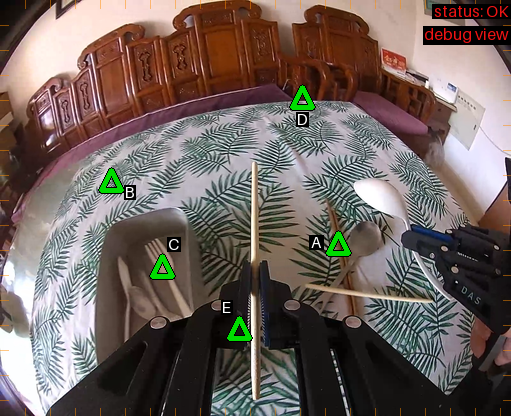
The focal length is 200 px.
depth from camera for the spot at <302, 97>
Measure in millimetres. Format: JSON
{"estimate_mm": 789}
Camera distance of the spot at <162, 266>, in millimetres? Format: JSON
{"estimate_mm": 222}
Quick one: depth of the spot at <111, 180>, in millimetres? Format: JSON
{"estimate_mm": 357}
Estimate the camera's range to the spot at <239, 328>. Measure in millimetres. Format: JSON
{"estimate_mm": 71}
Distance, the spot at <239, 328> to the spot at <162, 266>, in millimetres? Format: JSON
{"estimate_mm": 187}
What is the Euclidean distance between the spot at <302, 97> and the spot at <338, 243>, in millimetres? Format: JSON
{"estimate_mm": 826}
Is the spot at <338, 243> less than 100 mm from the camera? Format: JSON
{"estimate": false}
